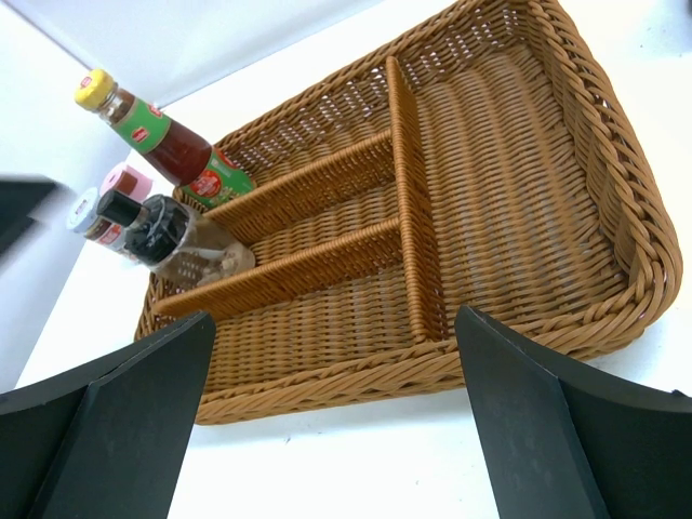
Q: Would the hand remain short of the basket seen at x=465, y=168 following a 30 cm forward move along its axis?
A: no
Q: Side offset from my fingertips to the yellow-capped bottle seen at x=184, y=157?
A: 13.9 cm left, roughly.
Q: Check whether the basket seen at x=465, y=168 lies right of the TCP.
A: yes
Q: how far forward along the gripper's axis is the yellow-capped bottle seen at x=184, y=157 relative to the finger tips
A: Approx. 23.6 cm.
